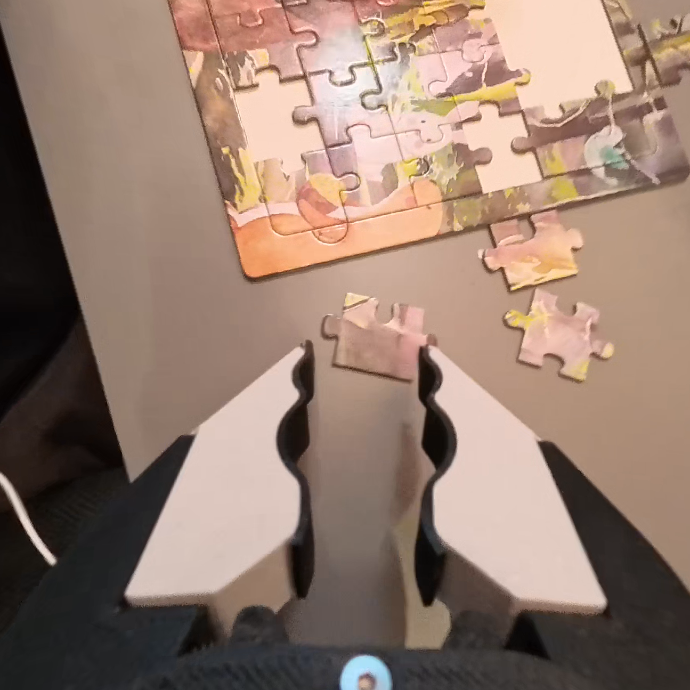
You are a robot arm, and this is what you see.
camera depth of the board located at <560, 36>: 9 inches
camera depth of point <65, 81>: 8 inches
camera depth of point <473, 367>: 7 inches
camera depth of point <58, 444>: 8 inches
